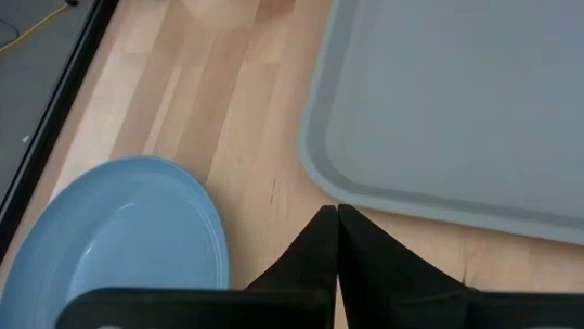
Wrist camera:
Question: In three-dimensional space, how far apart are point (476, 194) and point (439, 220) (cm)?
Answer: Straight line: 3.4 cm.

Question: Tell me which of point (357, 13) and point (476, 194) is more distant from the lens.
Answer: Point (357, 13) is further away.

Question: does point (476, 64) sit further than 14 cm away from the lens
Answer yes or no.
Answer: Yes.

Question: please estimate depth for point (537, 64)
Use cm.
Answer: Roughly 28.3 cm.

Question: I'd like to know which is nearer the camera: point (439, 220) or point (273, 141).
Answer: Point (439, 220) is closer to the camera.

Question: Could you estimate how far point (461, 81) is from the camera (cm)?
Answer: 30.1 cm from the camera.

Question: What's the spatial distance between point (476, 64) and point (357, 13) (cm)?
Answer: About 13.3 cm apart.

